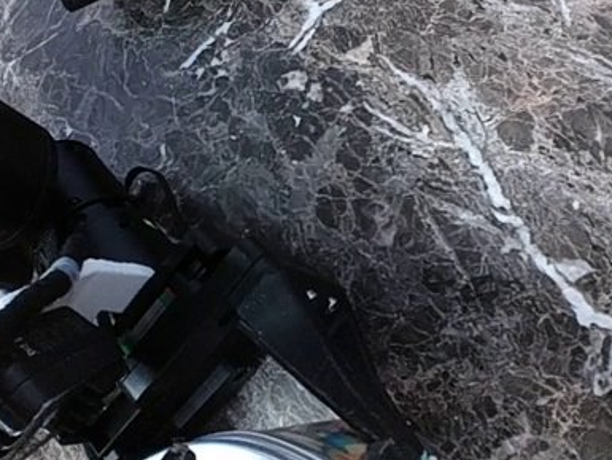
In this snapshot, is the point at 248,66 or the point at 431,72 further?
the point at 248,66

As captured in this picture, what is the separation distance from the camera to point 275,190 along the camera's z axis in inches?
9.76

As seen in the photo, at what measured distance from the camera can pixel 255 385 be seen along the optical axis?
0.23 m

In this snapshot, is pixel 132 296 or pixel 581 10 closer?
pixel 132 296

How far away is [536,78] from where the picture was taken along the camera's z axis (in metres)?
0.21

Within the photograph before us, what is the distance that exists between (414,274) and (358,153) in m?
0.06

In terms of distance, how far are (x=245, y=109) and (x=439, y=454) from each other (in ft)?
0.60

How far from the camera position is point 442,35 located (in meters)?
0.23

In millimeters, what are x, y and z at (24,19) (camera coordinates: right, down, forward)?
(-251, -185, 416)

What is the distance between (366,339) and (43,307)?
0.13 m

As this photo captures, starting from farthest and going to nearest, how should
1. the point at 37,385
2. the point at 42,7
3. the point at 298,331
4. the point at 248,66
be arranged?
1. the point at 42,7
2. the point at 248,66
3. the point at 298,331
4. the point at 37,385

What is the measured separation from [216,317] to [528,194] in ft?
0.40

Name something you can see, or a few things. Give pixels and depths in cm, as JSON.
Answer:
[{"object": "dark marbled tabletop", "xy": [501, 48], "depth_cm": 21.6}]

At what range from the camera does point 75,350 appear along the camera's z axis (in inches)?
4.75

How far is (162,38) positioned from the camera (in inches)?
12.42

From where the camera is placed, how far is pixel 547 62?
0.20m

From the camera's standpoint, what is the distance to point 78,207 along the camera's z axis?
204 millimetres

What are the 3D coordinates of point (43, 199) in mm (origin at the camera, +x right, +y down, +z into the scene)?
(-99, -10, 189)
